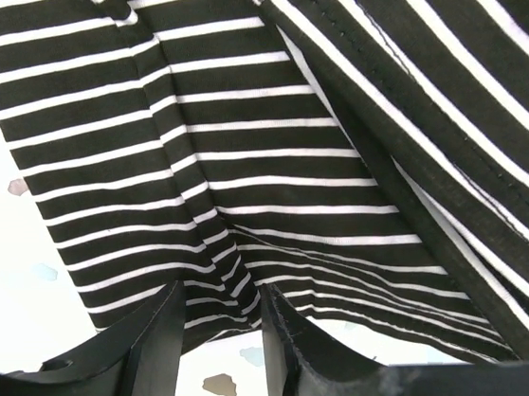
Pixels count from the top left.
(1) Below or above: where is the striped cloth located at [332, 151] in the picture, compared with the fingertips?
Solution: The striped cloth located at [332, 151] appears above the fingertips in the picture.
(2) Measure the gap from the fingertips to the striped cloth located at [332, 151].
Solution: The fingertips are 7.0 cm from the striped cloth located at [332, 151].
